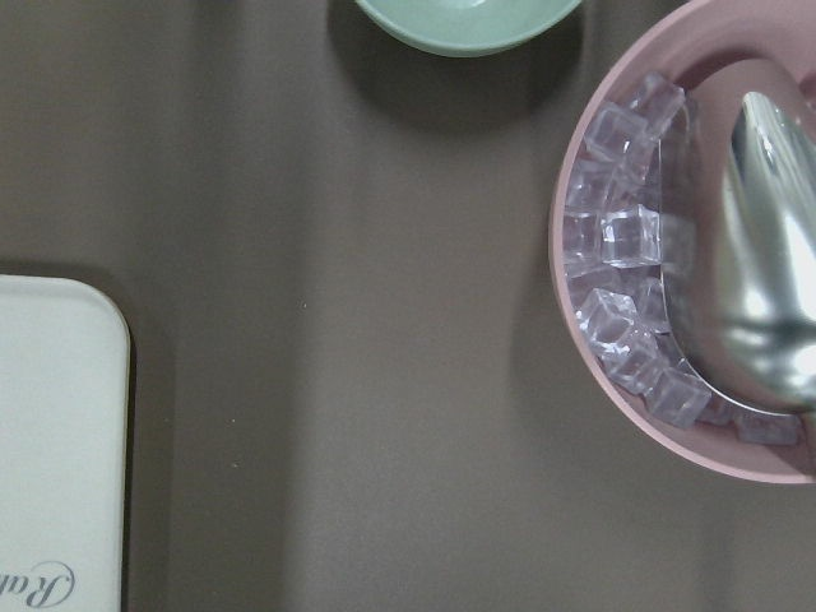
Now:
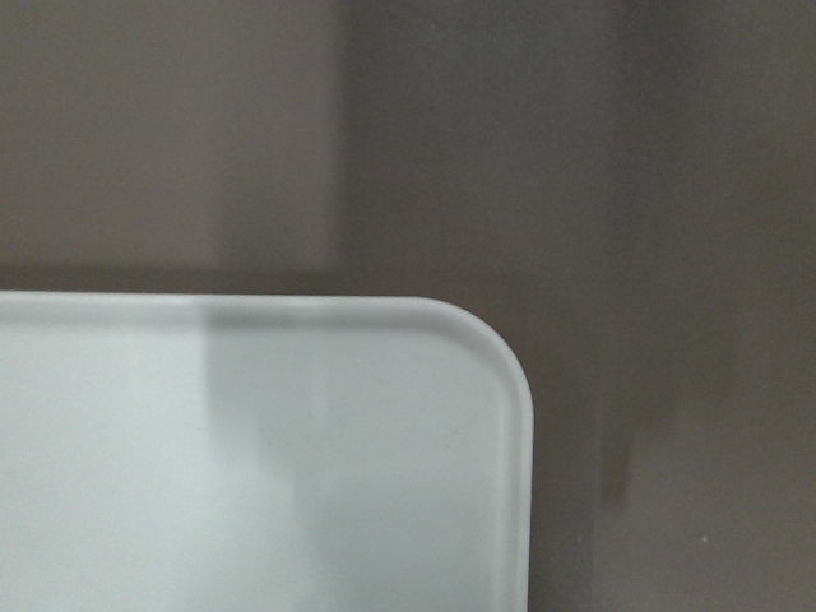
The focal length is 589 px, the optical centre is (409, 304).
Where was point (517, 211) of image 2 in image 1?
[132, 233]
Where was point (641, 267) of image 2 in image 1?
[199, 268]
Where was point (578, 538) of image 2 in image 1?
[164, 418]
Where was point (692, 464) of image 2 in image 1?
[226, 377]
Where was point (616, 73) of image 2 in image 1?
[186, 163]
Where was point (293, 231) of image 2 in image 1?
[6, 237]
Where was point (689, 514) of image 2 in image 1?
[224, 405]
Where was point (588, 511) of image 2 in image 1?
[170, 403]
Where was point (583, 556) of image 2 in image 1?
[167, 428]
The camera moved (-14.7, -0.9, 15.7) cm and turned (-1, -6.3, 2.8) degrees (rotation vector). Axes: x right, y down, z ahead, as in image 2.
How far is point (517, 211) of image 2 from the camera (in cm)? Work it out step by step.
Match in image 1: (132, 233)
Lens distortion: small
With the camera's turn undone = (132, 233) rotated by (1, 6.3, -2.8) degrees = (204, 237)
Disparity in x = 204 - 517 = -313 px
Pixels from centre = 204 - 409 = -205 px
Depth = (focal length * move right - pixels from centre * move ahead) / disparity = (589 * (-14.7) - (-205) * 15.7) / (-313) = (-8658.3 - (-3218.5)) / (-313) = -5439.8 / (-313) = 17.4 cm
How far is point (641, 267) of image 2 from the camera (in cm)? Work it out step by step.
Match in image 1: (199, 268)
Lens distortion: small
With the camera's turn undone = (199, 268) rotated by (1, 6.3, -2.8) degrees = (268, 267)
Disparity in x = 268 - 641 = -373 px
Pixels from centre = 268 - 409 = -141 px
Depth = (focal length * move right - pixels from centre * move ahead) / disparity = (589 * (-14.7) - (-141) * 15.7) / (-373) = (-8658.3 - (-2213.7)) / (-373) = -6444.6 / (-373) = 17.3 cm
